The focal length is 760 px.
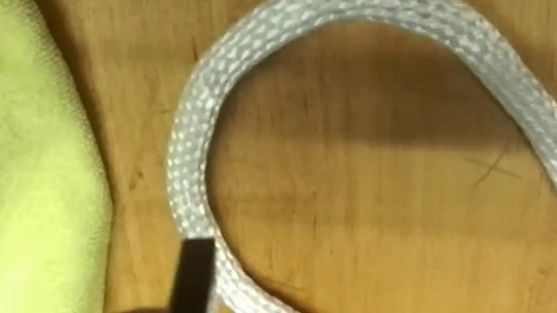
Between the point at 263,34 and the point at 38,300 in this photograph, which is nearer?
the point at 263,34

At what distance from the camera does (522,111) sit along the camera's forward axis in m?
0.233

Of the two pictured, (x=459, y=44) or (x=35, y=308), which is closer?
(x=459, y=44)

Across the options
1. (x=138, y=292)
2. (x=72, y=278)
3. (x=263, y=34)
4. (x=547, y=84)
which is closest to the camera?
(x=263, y=34)

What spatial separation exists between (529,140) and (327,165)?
0.214ft

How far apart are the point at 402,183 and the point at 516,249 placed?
4.8 centimetres

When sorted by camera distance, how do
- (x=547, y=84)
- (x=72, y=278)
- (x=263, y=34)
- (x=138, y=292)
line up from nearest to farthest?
(x=263, y=34)
(x=547, y=84)
(x=72, y=278)
(x=138, y=292)

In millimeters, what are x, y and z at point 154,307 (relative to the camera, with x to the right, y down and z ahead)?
(-48, 59, 292)

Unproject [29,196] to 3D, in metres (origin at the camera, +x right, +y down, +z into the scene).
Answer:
(-0.084, 0.013, 0.252)

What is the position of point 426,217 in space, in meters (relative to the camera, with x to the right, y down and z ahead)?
(0.051, 0.021, 0.265)

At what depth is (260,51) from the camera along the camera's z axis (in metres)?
0.220

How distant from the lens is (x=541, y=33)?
0.233 m

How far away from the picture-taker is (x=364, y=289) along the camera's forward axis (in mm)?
281

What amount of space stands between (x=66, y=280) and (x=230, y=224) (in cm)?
6.1

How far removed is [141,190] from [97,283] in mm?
38

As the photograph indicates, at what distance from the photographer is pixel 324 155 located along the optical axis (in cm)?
25.7

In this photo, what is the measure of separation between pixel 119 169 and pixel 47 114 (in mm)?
36

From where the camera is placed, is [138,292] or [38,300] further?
[138,292]

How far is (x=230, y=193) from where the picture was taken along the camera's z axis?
0.875ft

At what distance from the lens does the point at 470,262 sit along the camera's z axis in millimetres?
272

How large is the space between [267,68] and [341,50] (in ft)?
0.080

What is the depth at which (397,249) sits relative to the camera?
0.893 feet

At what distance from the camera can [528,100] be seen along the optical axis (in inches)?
9.11
